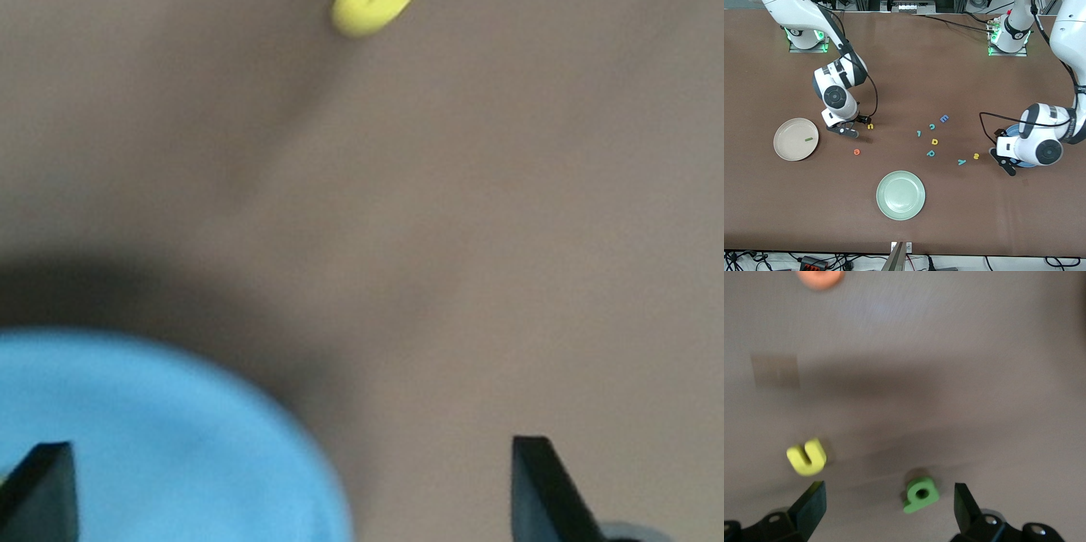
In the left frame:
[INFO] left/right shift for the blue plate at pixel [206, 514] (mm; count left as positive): +36
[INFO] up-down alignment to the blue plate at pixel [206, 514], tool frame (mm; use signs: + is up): -60
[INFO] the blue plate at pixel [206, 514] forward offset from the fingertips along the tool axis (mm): 80
